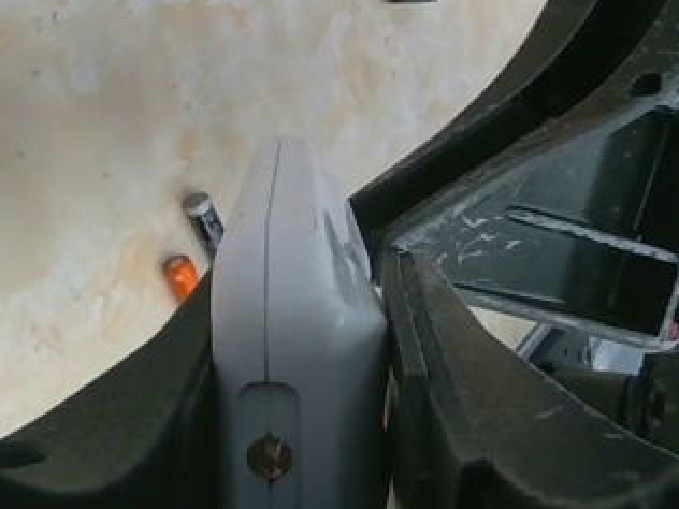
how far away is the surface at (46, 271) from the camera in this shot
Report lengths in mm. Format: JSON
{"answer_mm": 291}
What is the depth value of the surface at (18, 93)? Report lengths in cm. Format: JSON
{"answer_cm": 27.7}
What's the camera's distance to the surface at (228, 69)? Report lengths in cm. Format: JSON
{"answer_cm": 35.9}
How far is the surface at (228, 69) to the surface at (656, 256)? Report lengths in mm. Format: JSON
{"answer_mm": 190}
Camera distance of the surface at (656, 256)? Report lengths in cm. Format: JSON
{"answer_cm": 23.5}
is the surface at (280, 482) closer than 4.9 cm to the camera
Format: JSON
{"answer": false}
